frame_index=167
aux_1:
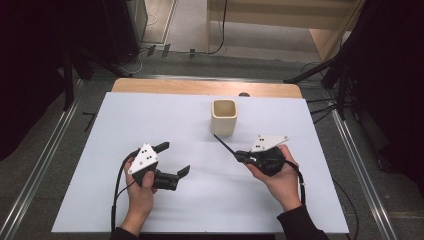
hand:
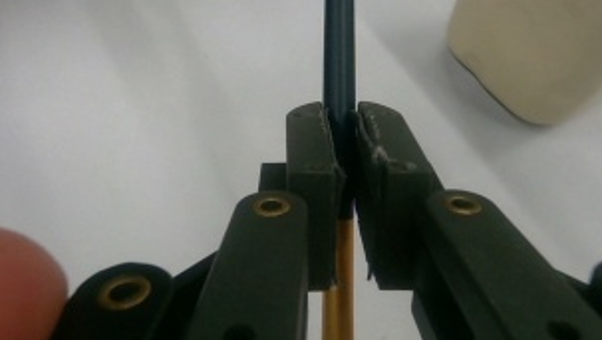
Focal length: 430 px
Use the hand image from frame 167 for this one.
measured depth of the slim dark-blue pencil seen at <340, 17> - 9.1 centimetres
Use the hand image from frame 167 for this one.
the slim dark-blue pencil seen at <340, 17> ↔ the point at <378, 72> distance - 14.9 centimetres
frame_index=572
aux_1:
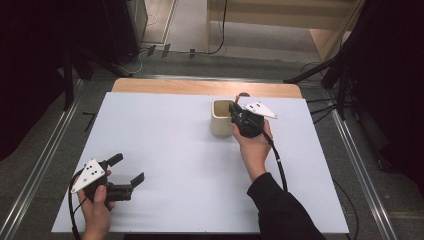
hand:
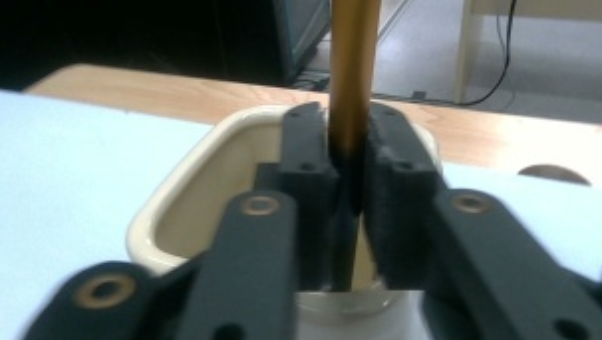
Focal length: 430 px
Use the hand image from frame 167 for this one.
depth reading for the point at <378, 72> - 23.4 centimetres
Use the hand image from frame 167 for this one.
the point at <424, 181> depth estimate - 7.6 centimetres
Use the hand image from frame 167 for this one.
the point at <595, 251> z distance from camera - 19.0 centimetres
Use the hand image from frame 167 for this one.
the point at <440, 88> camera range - 23.0 centimetres
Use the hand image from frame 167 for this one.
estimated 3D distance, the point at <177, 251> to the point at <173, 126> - 6.5 centimetres
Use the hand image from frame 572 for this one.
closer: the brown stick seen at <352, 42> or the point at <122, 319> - the point at <122, 319>
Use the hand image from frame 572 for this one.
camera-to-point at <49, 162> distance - 35.4 centimetres
